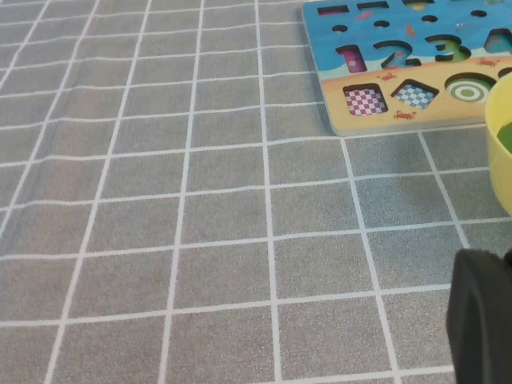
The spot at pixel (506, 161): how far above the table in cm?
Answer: 4.0 centimetres
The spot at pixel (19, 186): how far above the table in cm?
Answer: 0.0 centimetres
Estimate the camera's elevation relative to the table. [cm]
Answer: 20.6 centimetres
